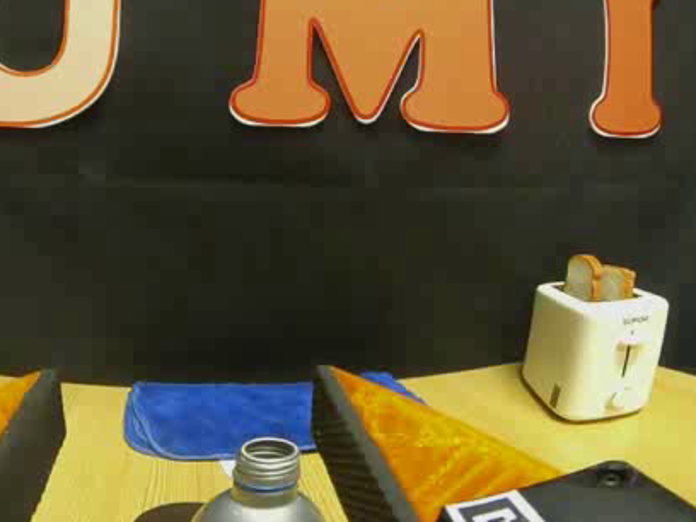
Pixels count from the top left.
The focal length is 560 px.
Depth estimate for the white toaster seen at [597, 350], please. Measure in cm.
61.2
What depth would a depth sensor at the camera report for the folded blue cloth seen at [214, 415], in cm?
60.0
As seen in the photo, which lies farther from the camera: the surface at [5, 295] or the surface at [487, 162]?
surface at [487, 162]
Pick the farther one: the surface at [261, 173] or the surface at [614, 62].
surface at [614, 62]
